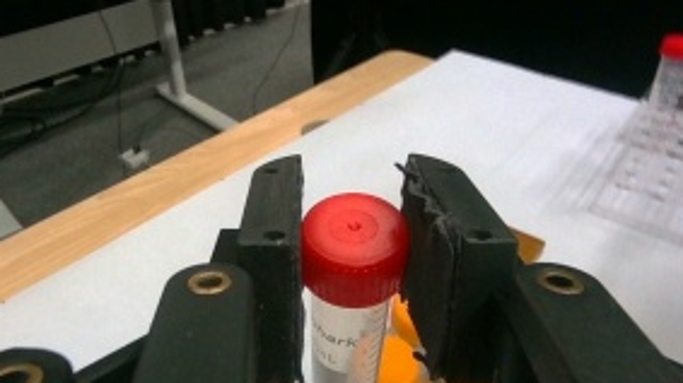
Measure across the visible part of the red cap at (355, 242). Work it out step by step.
True size ≈ 2.2 cm
Edge pixels: (355, 193), (355, 307)
Size in the image = 307 − 193 = 114 px
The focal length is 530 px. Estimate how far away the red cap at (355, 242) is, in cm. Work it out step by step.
Distance = focal length × true size ÷ size in the image = 530 × 2.2 ÷ 114 = 10.2 cm
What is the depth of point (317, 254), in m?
0.091
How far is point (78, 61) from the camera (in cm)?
171.4
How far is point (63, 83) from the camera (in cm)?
214.9
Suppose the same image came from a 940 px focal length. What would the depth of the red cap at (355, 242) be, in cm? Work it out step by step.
Distance = focal length × true size ÷ size in the image = 940 × 2.2 ÷ 114 = 18.1 cm
